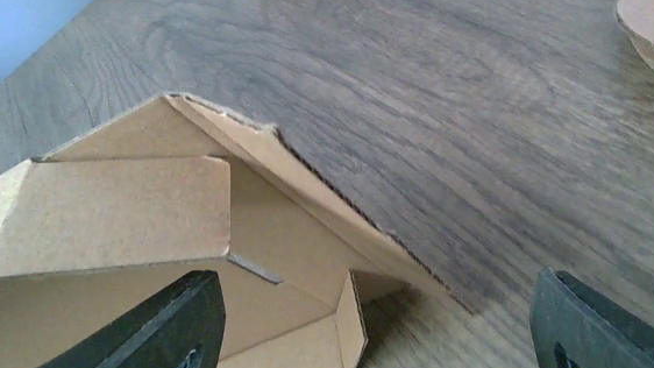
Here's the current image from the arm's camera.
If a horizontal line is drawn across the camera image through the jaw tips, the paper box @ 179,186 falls above it.
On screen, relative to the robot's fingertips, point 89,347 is lower.
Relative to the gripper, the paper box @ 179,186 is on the left.
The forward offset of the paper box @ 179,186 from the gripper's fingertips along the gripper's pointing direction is 11 millimeters.
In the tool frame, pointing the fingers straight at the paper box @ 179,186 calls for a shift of 43 millimeters to the left and 20 millimeters up.
